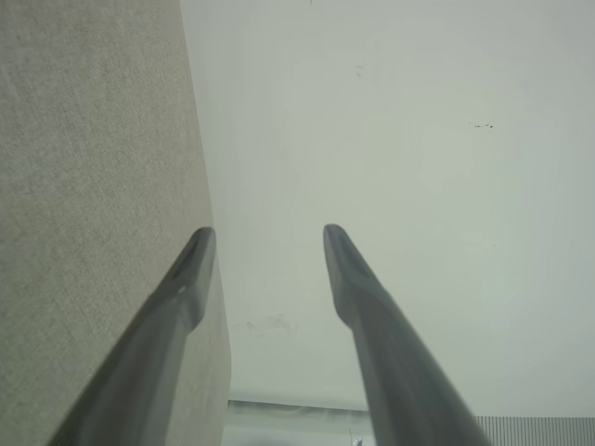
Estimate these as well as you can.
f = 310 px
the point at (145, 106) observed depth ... 0.234 m.
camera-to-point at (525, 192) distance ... 0.703 m.
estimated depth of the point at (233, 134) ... 0.616 m.
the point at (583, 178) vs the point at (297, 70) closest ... The point at (297, 70).
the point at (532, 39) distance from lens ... 0.526 m.
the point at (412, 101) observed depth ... 0.587 m.
